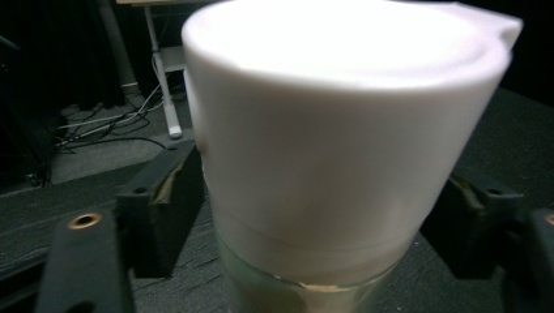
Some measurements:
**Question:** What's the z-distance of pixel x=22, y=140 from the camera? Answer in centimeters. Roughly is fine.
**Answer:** ~133 centimeters

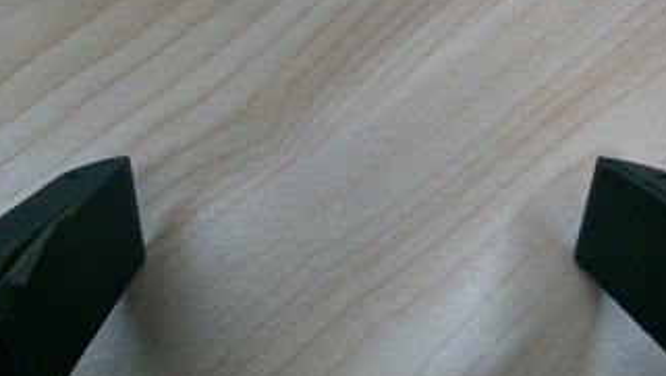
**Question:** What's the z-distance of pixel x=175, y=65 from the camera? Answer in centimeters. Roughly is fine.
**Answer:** ~12 centimeters

